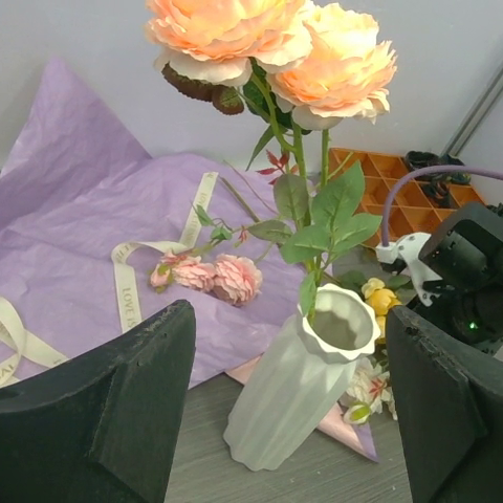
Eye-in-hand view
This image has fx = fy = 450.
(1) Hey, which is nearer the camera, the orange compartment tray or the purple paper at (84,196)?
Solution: The purple paper
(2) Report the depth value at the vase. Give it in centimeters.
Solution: About 36.0 cm
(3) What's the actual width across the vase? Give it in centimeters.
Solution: About 7.3 cm
